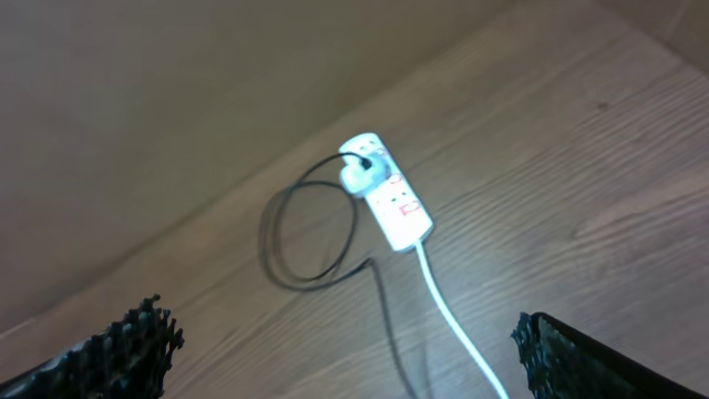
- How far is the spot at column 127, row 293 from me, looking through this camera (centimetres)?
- That's 71.5 cm.
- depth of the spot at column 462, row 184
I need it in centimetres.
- Depth: 53.8 cm.
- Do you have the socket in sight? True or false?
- True
